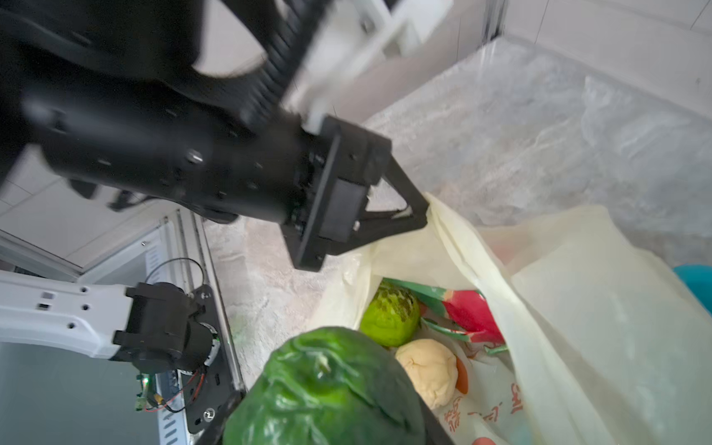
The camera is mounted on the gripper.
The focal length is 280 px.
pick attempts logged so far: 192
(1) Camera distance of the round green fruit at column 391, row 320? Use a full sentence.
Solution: The round green fruit at column 391, row 320 is at a depth of 12.4 inches.
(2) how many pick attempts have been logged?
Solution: 192 pick attempts have been logged so far.
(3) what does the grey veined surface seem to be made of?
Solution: marble or similar stone
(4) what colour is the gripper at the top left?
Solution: The gripper is black.
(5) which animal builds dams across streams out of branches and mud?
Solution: a beaver
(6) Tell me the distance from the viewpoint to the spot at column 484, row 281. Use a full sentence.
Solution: From the lens, the spot at column 484, row 281 is about 6.6 inches away.
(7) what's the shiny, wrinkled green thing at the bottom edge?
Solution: looks like a green bell pepper
